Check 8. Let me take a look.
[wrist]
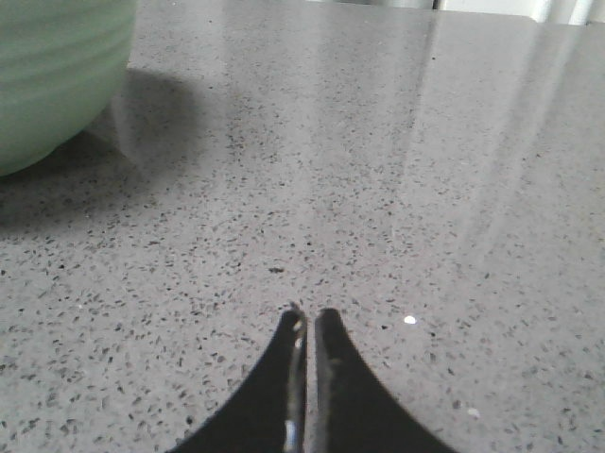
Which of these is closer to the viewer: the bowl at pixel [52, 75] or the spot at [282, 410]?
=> the spot at [282, 410]
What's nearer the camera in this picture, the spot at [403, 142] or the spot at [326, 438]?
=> the spot at [326, 438]
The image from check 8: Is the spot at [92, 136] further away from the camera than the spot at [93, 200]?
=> yes
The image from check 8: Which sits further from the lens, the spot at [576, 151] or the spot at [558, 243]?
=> the spot at [576, 151]
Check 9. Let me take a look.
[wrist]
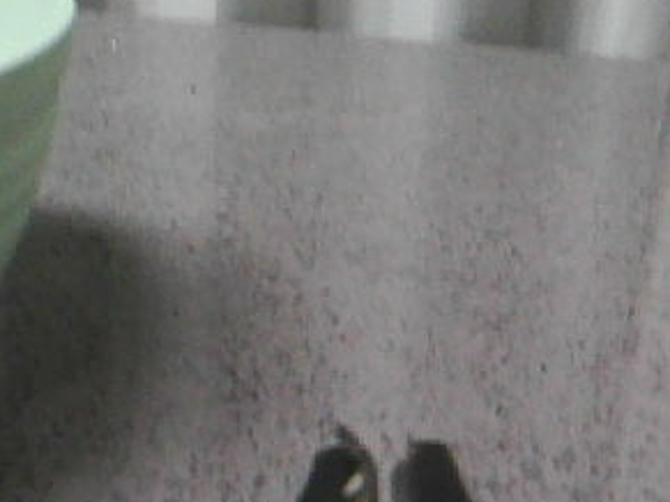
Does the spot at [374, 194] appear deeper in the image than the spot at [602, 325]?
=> yes
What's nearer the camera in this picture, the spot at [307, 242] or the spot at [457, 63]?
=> the spot at [307, 242]
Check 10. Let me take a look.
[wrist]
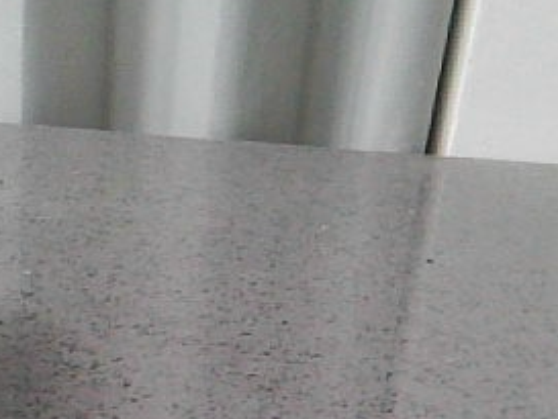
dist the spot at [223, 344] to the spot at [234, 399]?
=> 4.1 cm
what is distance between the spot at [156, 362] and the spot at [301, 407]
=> 5.5 cm
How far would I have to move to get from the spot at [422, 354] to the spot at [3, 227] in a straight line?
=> 20.4 cm
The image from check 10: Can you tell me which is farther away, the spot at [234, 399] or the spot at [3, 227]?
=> the spot at [3, 227]
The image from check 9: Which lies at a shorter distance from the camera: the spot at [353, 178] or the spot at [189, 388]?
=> the spot at [189, 388]
